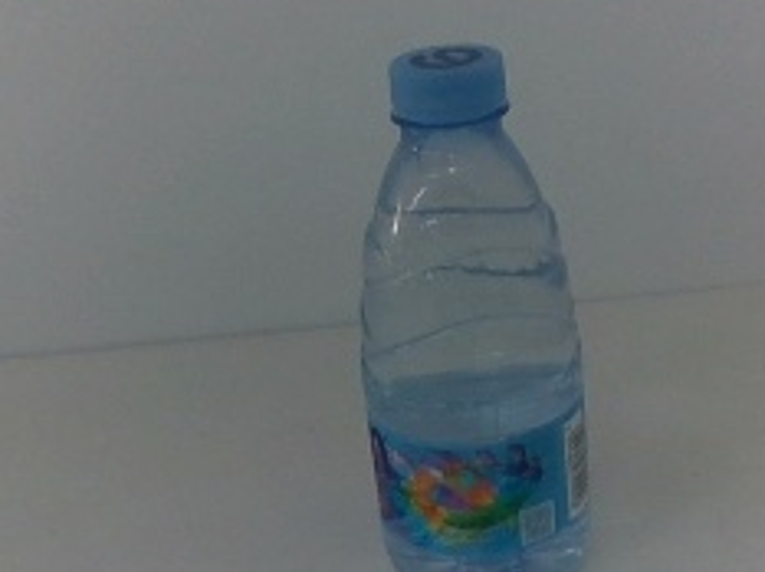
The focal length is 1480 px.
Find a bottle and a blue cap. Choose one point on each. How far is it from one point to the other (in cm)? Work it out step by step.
Bottle: at (467, 304), depth: about 40.9 cm
Blue cap: at (454, 73), depth: about 39.5 cm
Offset in the image plane: about 6.1 cm
Depth offset = 40.9 - 39.5 = 1.4 cm
Total distance = sqrt(offset in the image plane^2 + depth offset^2) = sqrt(6.1^2 + 1.4^2) = 6.3 cm
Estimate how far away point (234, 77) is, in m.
0.621
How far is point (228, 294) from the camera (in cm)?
66.8
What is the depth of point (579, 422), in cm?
44.0
